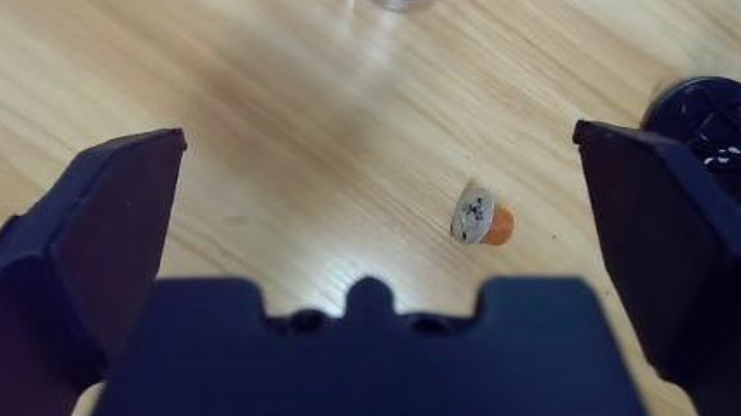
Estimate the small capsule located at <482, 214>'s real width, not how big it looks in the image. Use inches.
1.5 inches
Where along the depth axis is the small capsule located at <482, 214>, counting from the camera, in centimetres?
32.2 centimetres
